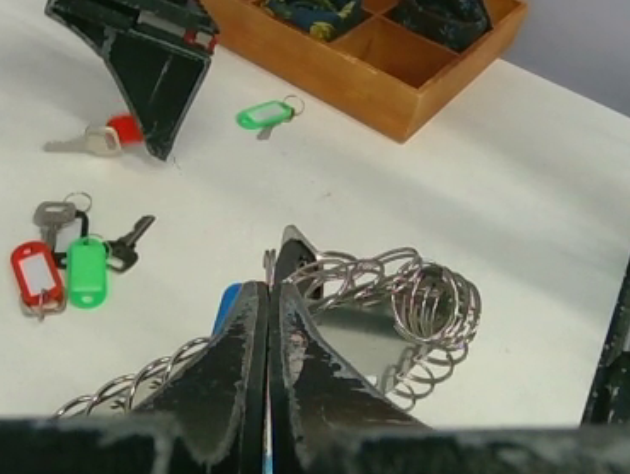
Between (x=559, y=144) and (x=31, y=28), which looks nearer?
(x=31, y=28)

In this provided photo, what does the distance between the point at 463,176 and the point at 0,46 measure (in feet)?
1.268

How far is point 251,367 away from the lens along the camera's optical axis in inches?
3.78

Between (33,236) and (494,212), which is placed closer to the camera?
(33,236)

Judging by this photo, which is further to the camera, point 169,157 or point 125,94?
point 169,157

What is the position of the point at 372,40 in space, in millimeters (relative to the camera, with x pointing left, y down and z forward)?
(-51, -178, 598)

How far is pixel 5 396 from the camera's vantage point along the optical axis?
31.9cm

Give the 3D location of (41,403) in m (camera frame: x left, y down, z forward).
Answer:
(0.134, 0.081, 0.322)

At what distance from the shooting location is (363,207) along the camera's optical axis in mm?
477

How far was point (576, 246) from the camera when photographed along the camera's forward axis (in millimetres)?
501

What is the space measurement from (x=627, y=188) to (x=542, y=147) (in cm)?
7.7

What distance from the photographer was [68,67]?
0.519 m

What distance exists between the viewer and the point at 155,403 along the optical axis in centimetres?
8.4

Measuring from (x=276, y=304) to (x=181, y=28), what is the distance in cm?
29.5

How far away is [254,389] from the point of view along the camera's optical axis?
0.293ft

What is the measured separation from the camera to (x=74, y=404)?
1.061 ft

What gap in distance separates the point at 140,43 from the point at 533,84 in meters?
0.426
